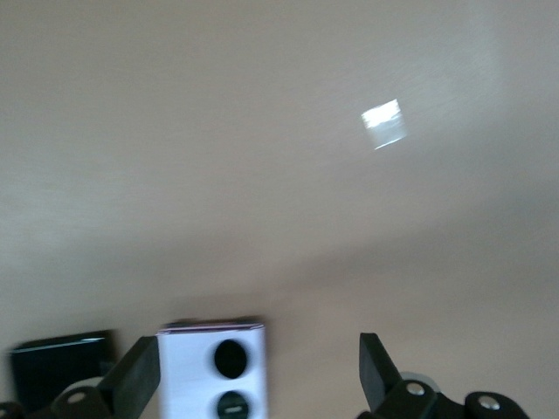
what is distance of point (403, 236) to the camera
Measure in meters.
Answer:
0.263 meters
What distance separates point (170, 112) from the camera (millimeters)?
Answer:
244 millimeters
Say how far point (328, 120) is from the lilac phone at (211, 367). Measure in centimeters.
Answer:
20.3 centimeters
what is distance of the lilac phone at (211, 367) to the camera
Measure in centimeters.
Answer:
25.0 centimeters
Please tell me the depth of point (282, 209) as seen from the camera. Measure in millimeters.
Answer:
256 millimeters
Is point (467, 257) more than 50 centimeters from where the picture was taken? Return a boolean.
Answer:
False
